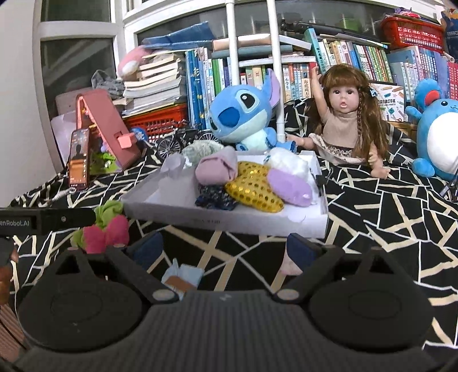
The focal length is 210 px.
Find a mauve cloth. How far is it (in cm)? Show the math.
Location: (217, 169)
Edges: (197, 179), (237, 159)
Apparent size = sqrt((237 - 197)^2 + (179 - 159)^2) = 45 px
Real size: about 6.3 cm
Depth = focal length * real size / apparent size = 210 * 6.3 / 45 = 29.4 cm
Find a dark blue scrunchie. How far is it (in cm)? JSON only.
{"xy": [214, 198], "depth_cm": 29.9}
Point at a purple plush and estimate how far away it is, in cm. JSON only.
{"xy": [289, 187], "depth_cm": 26.6}
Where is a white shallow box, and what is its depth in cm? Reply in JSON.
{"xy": [229, 221], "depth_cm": 25.9}
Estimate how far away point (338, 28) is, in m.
0.41
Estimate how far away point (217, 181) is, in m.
0.29
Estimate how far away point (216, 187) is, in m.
0.31
